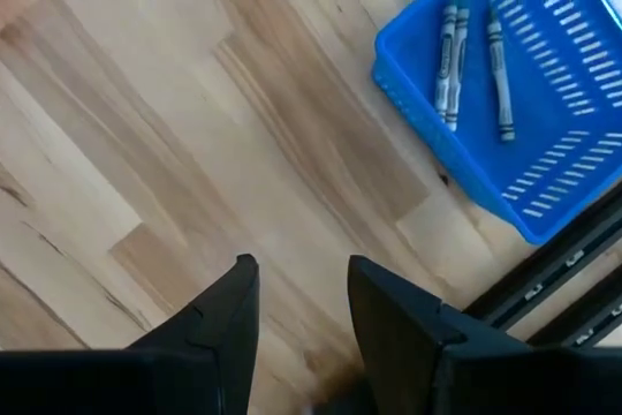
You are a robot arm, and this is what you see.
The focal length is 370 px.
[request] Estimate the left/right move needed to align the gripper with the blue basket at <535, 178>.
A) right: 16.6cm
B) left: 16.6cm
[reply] A)
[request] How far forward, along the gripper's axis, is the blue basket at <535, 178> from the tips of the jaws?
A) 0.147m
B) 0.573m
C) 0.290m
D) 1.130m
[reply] A)
